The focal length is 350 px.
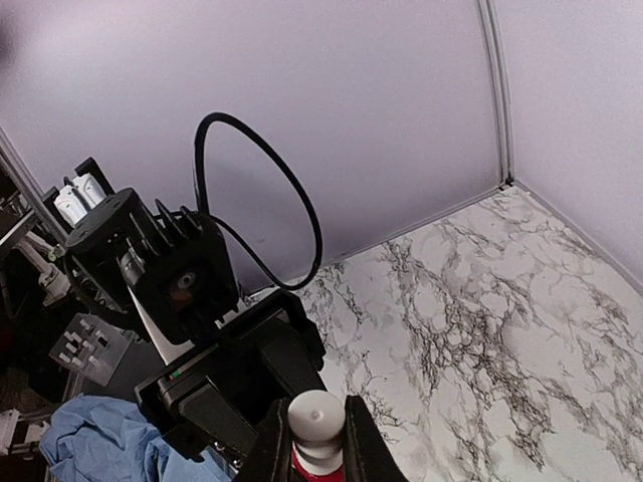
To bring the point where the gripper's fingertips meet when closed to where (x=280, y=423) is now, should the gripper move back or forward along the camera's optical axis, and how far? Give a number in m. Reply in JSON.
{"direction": "back", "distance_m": 0.018}

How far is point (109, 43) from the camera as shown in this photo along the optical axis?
481 millimetres

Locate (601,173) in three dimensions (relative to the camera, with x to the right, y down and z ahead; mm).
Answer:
(521, -118, 469)

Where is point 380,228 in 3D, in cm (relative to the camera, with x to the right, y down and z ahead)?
(15.4, -2.4, 78.6)

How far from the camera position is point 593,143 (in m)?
0.46

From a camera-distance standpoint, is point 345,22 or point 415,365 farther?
point 345,22

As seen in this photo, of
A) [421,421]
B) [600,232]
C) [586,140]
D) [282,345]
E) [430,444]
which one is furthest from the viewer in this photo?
[600,232]

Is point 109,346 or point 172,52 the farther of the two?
point 109,346

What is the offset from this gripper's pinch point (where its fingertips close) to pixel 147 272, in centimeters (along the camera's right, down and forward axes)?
(-5.2, -4.1, 0.5)

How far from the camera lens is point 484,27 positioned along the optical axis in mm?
585

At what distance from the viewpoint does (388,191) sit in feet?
2.49

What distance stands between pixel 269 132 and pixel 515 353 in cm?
57.9

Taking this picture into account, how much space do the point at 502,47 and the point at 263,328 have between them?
76.3cm

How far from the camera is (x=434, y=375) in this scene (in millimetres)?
482

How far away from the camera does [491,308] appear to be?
20.81 inches

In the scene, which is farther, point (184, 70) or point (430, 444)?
point (184, 70)

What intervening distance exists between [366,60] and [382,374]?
56.0cm

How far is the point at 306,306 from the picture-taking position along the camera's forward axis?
0.69 metres

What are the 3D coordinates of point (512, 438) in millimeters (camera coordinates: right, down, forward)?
(267, 267, 358)

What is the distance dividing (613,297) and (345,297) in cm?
51.0

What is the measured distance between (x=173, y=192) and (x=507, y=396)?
27.46 inches

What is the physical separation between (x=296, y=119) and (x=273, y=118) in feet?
0.14

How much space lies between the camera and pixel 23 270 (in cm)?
236.9

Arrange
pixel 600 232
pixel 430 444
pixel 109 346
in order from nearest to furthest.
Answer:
pixel 430 444 < pixel 600 232 < pixel 109 346

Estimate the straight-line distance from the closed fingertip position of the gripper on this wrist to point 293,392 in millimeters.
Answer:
51

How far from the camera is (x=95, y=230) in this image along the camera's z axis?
17.1 cm

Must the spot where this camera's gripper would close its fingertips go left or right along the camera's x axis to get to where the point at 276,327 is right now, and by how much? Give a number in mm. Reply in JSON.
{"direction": "left", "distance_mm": 19}
